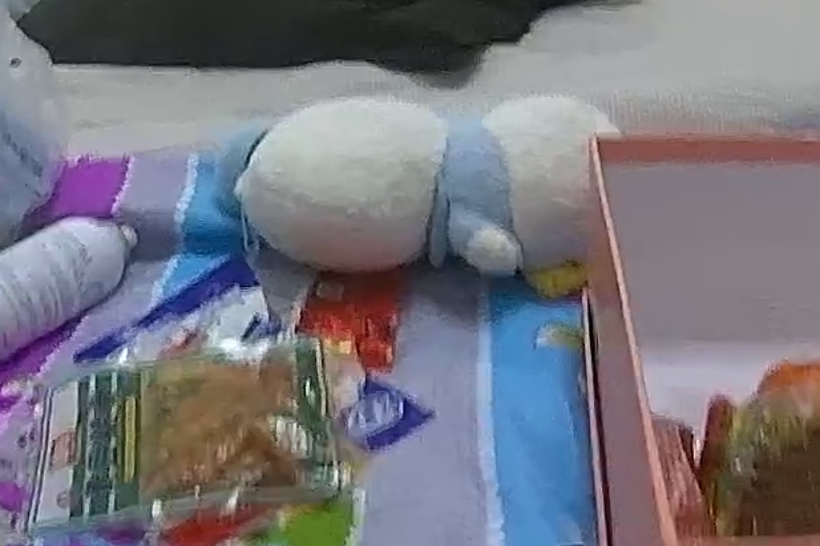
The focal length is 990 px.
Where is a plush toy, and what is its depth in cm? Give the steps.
Location: (350, 185)
Edges: (416, 104), (418, 258)
Size in pixels = √((418 - 416)² + (258 - 104)²) = 154 px
Real size ≈ 9.1 cm
Distance = focal length × real size / size in pixels = 990 × 9.1 / 154 = 58.5 cm
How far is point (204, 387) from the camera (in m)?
0.47
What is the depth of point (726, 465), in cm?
35.2
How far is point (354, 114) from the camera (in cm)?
56.4
